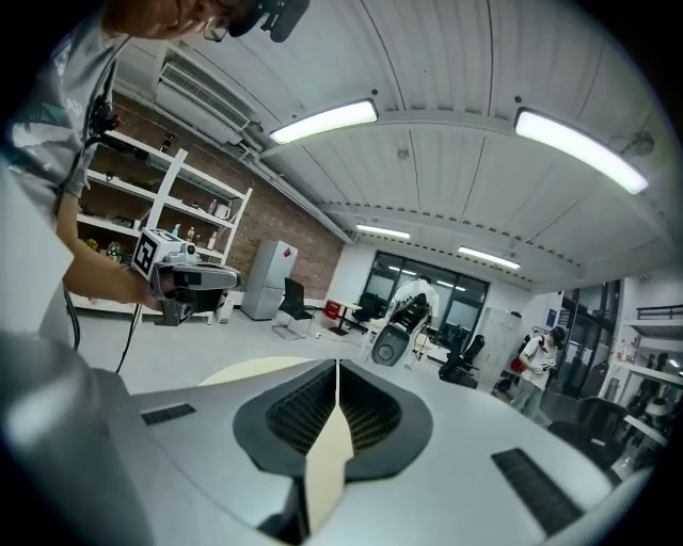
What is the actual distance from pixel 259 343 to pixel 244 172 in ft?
9.528

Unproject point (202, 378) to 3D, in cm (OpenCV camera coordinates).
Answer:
(-127.6, 93.1, 112.1)

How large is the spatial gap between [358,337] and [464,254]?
12.071ft

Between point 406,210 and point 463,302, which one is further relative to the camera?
point 463,302

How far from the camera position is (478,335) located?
2.980m

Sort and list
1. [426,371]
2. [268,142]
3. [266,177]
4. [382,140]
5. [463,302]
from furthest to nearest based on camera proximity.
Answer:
[463,302], [426,371], [266,177], [268,142], [382,140]

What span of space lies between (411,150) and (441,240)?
270.6 cm

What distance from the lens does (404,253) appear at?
4916 millimetres

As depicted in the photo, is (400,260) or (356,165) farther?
(400,260)

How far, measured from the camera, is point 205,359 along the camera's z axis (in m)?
1.358

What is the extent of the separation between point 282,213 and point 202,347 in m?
2.917

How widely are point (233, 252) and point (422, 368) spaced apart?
4.692 m

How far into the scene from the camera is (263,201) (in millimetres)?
2806

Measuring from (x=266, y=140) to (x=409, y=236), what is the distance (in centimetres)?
316.2

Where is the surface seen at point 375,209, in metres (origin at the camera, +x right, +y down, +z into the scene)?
(0.831, -1.522, 3.230)

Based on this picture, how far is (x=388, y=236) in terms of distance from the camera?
4.761m

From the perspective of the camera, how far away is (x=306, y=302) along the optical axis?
5028 millimetres

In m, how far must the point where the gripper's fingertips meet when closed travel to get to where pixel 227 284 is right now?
0.204

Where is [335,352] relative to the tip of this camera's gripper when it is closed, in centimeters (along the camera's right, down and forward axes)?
(-0.5, 128.7, 273.5)

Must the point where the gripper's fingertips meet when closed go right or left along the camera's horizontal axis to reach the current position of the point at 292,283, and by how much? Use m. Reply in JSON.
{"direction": "left", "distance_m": 0.709}

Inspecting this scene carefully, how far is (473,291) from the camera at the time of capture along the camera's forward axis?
3.937m

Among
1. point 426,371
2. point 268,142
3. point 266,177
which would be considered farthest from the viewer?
point 426,371

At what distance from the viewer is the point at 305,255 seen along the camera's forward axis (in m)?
4.339

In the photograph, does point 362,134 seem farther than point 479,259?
No

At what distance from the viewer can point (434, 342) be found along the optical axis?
4258 millimetres

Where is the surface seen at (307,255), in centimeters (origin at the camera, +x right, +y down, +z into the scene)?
(-79.3, -69.7, 440.7)

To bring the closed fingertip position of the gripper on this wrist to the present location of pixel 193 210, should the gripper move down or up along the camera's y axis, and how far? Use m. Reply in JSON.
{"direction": "up", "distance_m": 0.863}
